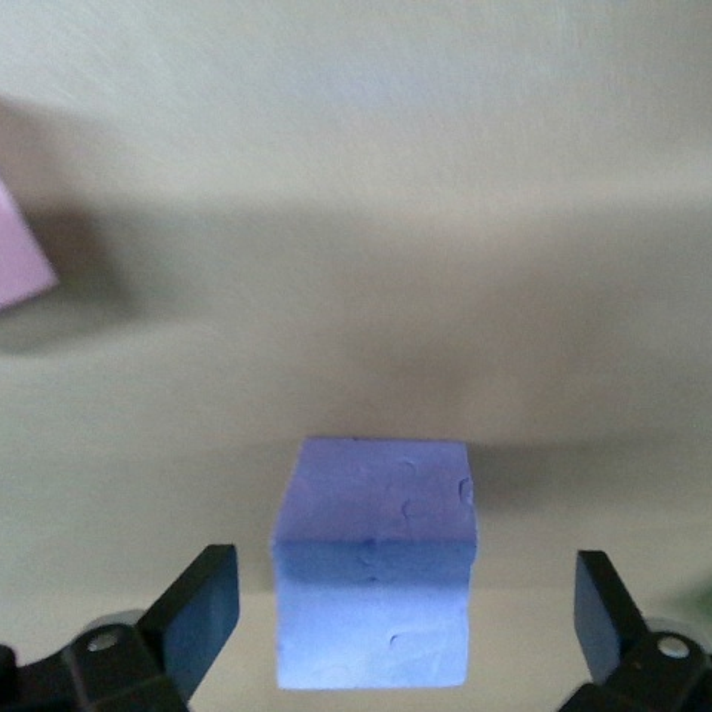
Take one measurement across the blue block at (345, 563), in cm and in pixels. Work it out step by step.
True size ≈ 5.3 cm
Edge pixels: (275, 563), (470, 563)
Apparent size = 470 - 275 = 195 px
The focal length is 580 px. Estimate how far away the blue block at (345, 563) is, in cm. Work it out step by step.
Distance = focal length · true size / apparent size = 580 · 5.3 / 195 = 15.8 cm
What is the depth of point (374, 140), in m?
0.174
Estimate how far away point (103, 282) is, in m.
0.187
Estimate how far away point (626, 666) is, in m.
0.101
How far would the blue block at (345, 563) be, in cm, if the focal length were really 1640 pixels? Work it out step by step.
Distance = focal length · true size / apparent size = 1640 · 5.3 / 195 = 44.6 cm
